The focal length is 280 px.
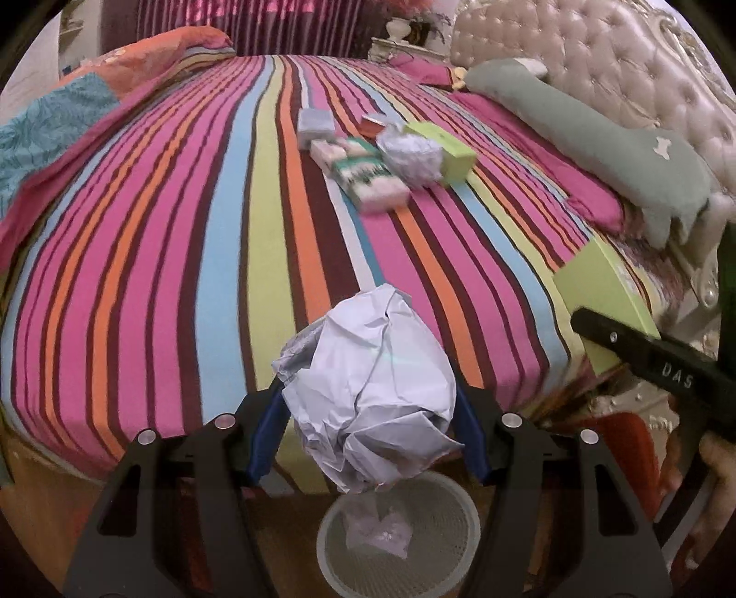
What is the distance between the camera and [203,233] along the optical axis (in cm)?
20.7

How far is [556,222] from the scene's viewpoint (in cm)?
35.6

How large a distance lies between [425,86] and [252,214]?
3.235ft

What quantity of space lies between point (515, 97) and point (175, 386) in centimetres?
84.4

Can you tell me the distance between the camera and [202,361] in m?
0.155

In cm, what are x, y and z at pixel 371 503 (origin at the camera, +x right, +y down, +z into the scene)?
(0.7, 40.9, 46.0)

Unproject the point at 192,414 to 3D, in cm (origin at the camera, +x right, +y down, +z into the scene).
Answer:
(-10.7, 7.0, 13.9)

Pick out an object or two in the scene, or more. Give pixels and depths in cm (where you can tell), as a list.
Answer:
- green pillow (598, 138)
- white mesh wastebasket (341, 566)
- striped bed (184, 230): 20.5 cm
- crumpled white paper ball (373, 391): 7.4 cm
- grey box (314, 122): 30.5 cm

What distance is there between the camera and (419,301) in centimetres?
21.0

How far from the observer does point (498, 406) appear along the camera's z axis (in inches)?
3.07

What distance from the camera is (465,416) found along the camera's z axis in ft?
0.255

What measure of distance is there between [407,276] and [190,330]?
0.166 m

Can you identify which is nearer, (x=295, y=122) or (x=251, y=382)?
(x=251, y=382)

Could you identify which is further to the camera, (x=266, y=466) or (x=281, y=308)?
(x=281, y=308)

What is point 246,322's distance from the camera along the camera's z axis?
174 mm

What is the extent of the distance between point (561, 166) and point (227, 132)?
64.0 centimetres

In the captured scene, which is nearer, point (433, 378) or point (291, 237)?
point (433, 378)

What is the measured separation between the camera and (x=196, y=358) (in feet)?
0.508
